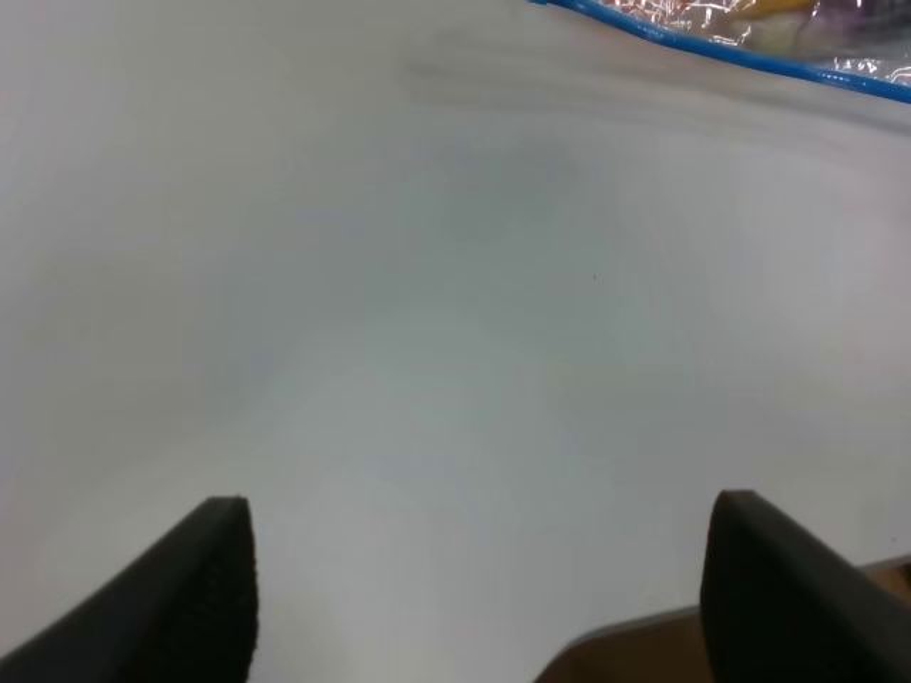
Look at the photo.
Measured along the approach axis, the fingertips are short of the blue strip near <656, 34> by 427 millimetres.
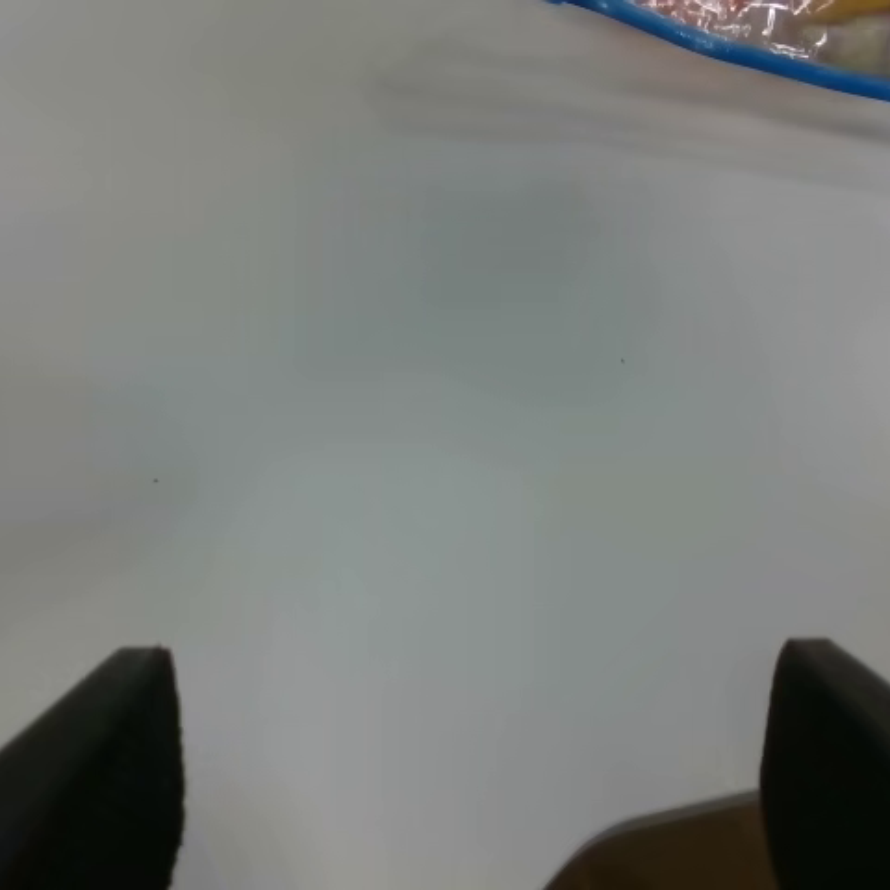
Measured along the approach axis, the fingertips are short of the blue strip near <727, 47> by 428 millimetres.
